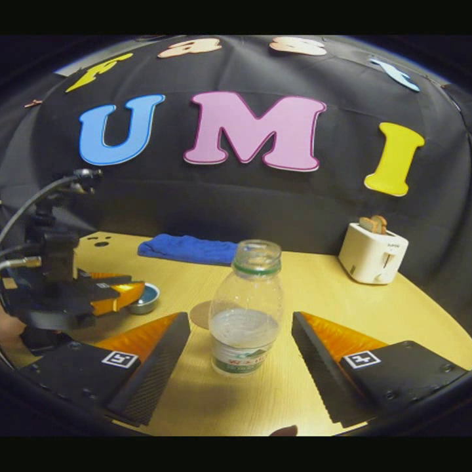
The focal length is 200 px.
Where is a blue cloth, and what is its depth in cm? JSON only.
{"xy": [177, 248], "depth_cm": 55.5}
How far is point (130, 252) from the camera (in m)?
0.54
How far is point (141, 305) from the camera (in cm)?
28.0
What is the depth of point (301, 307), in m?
0.37
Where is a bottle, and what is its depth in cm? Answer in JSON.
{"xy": [244, 310], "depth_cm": 14.6}
